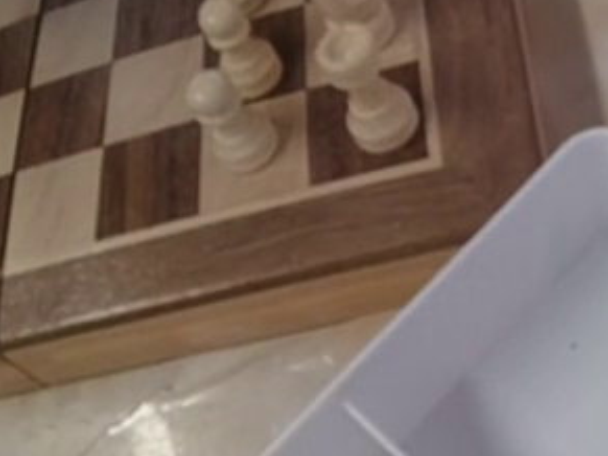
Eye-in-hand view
Q1. What's the depth of the spot at <293, 99> in this frame?
A1. Approx. 10.7 in

Q2. Based on this photo, what's the distance between the spot at <506, 229> and the spot at <425, 365>?
A2. Approx. 1.4 in

Q3. Which is at less depth: the spot at <425, 220> or the spot at <63, 425>?
A3. The spot at <425, 220>

Q4. So how far is the spot at <63, 425> from the spot at <347, 218>?
A4. Approx. 3.9 in

